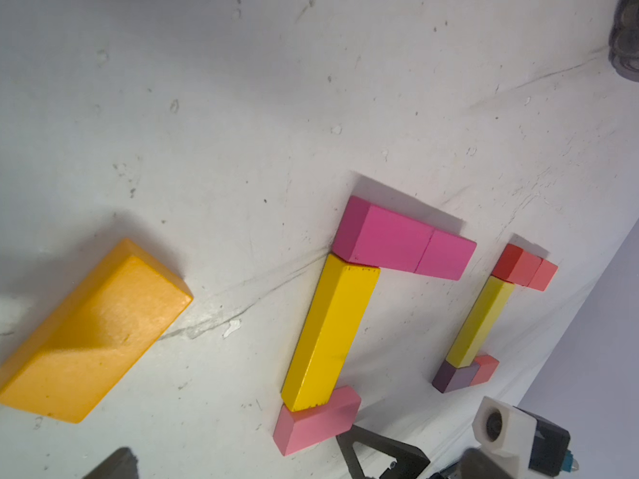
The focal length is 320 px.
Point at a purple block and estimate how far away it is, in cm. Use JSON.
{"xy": [380, 238], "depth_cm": 16.3}
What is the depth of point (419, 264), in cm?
19.2
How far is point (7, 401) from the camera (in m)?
0.100
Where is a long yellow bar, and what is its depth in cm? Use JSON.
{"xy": [495, 292], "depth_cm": 29.1}
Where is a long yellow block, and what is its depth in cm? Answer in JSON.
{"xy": [124, 304], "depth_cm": 10.7}
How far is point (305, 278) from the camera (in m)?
0.166
